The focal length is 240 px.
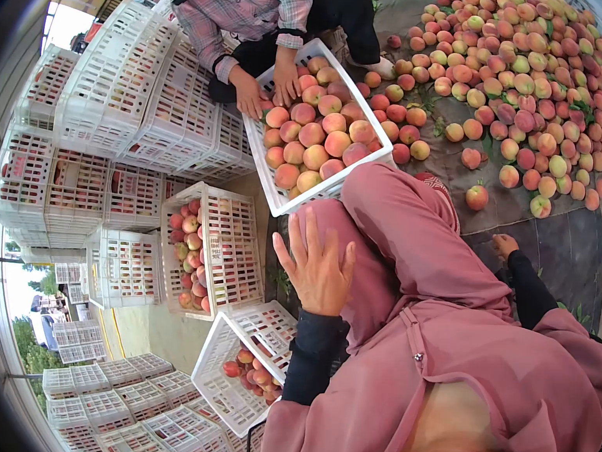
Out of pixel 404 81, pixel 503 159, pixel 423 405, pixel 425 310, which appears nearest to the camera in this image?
pixel 423 405

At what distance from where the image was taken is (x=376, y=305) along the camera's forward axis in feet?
1.321

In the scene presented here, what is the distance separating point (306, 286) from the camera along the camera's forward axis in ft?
1.092

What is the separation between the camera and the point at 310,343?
0.328 m

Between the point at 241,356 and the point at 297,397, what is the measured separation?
0.664m

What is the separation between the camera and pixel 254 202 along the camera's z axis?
1.070 metres

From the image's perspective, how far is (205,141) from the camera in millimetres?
793

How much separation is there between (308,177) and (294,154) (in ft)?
0.267

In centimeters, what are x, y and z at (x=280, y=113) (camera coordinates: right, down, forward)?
(-7.2, -35.4, 69.4)

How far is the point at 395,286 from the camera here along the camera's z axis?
42.6 centimetres

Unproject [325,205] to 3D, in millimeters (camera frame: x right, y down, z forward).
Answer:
(43, -34, 408)

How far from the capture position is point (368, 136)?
0.566 meters

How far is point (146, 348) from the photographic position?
1.617 metres

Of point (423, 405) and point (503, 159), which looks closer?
point (423, 405)

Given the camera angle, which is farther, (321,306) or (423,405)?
(321,306)

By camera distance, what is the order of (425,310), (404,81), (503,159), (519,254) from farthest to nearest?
1. (404,81)
2. (503,159)
3. (519,254)
4. (425,310)

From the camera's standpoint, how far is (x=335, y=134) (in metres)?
0.586

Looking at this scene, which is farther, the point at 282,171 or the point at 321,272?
the point at 282,171

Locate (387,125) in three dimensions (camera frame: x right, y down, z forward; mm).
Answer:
(269, -321, 679)

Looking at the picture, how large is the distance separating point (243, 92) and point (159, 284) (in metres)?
0.871

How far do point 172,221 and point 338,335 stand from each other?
884mm

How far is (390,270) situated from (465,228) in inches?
15.74

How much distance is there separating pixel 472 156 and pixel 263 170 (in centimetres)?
63.6
